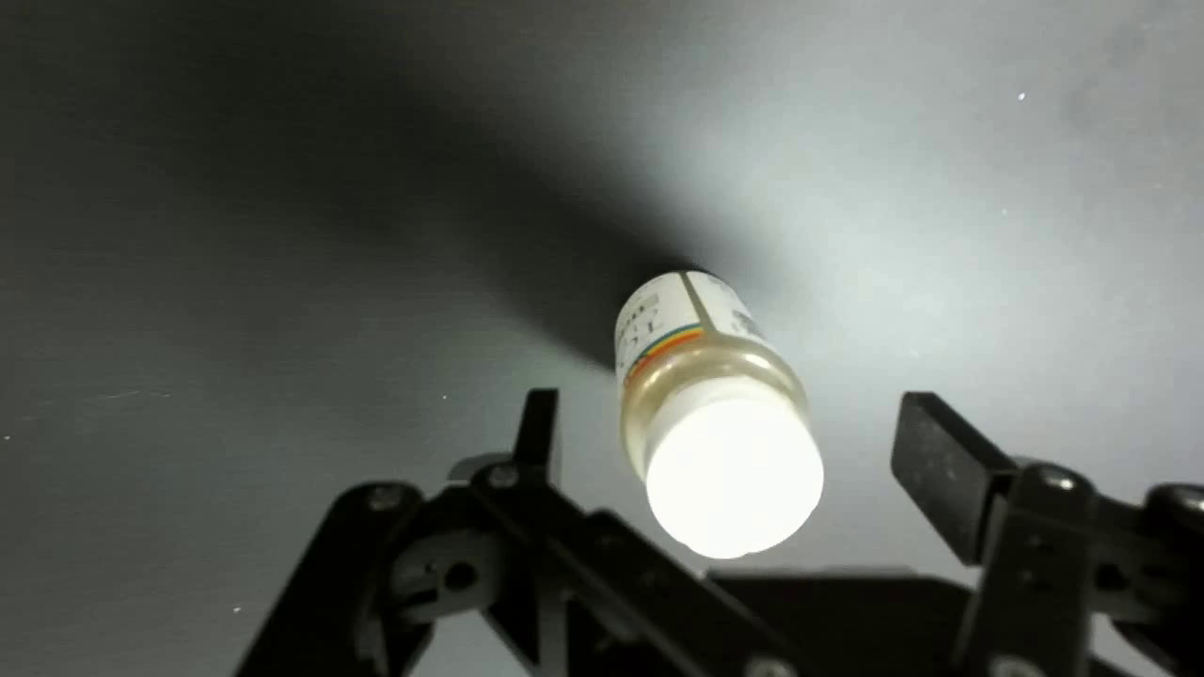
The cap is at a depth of 160 mm.
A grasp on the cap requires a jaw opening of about 40 mm.
